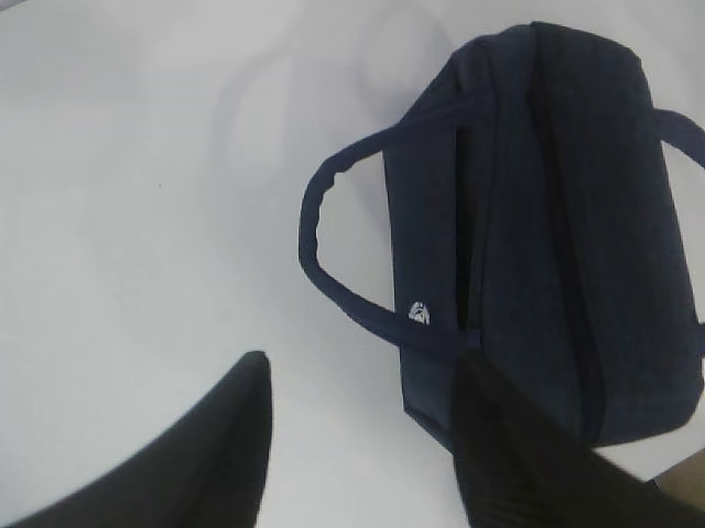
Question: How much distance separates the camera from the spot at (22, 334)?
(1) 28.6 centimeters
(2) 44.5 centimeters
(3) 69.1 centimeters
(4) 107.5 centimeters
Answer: 2

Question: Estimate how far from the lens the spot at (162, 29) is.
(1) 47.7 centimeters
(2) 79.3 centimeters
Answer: 1

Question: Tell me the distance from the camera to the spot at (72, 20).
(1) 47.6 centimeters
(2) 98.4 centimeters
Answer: 1

